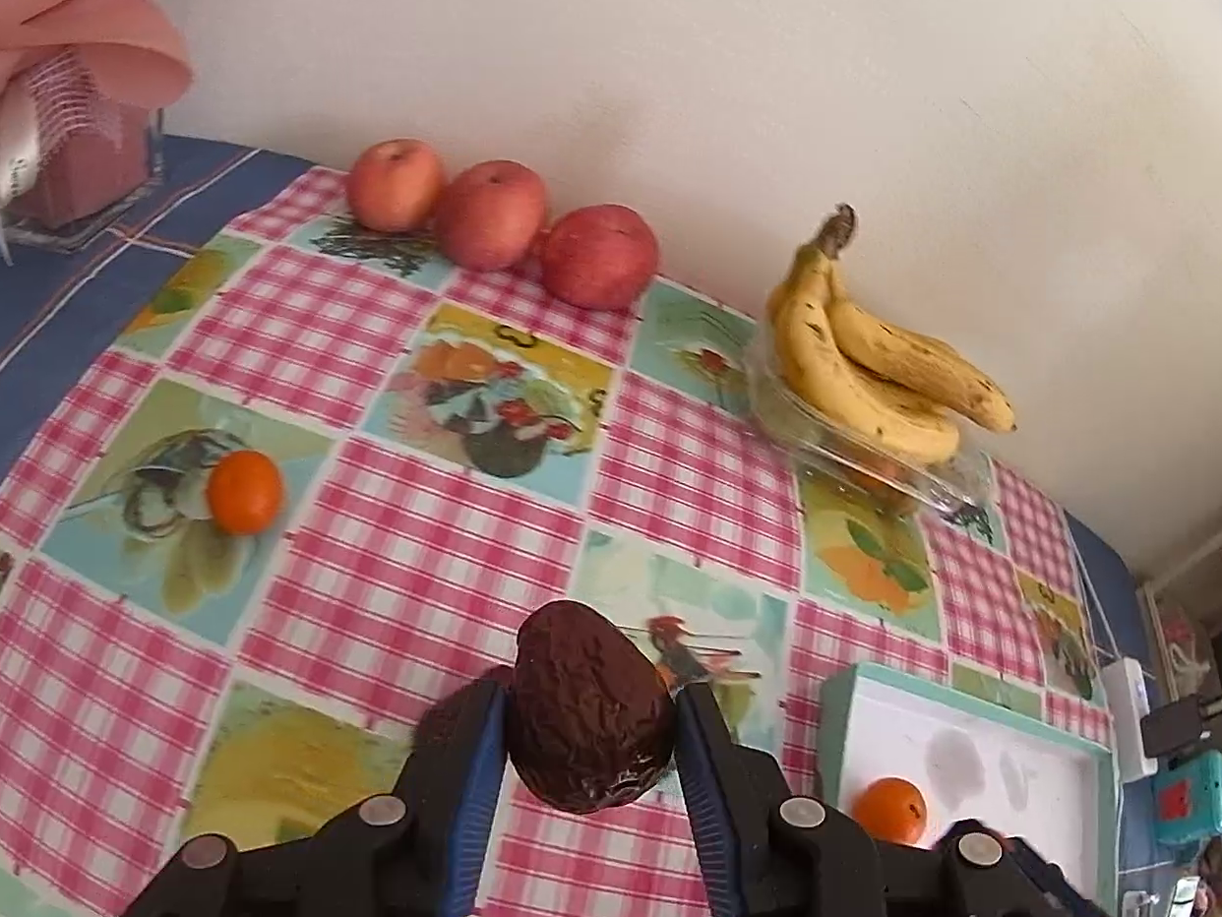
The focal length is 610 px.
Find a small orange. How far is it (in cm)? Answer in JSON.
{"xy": [242, 486], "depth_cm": 21.8}
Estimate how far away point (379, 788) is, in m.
0.204
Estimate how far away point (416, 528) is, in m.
0.264
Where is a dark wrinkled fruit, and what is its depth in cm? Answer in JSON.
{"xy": [592, 716], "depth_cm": 10.7}
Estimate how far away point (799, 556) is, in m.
0.322
